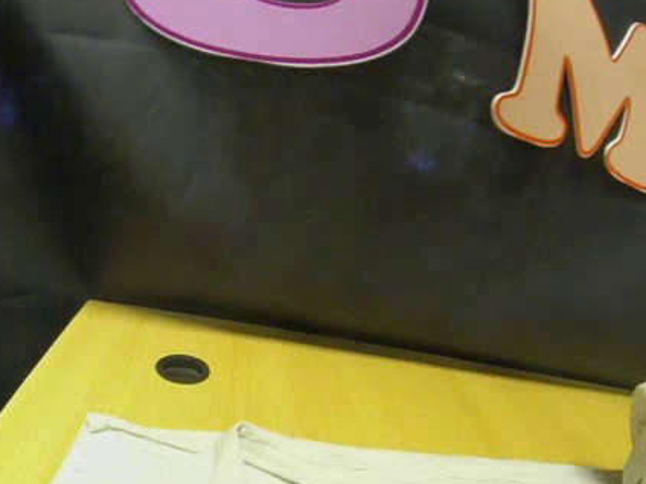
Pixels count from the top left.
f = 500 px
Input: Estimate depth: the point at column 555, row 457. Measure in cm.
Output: 45.9
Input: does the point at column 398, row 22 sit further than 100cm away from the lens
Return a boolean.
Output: False
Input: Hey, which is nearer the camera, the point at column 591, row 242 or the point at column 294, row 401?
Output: point at column 294, row 401
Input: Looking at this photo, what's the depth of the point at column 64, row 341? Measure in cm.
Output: 45.1
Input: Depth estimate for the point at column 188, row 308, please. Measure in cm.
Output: 54.7
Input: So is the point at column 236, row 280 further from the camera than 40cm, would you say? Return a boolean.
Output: True
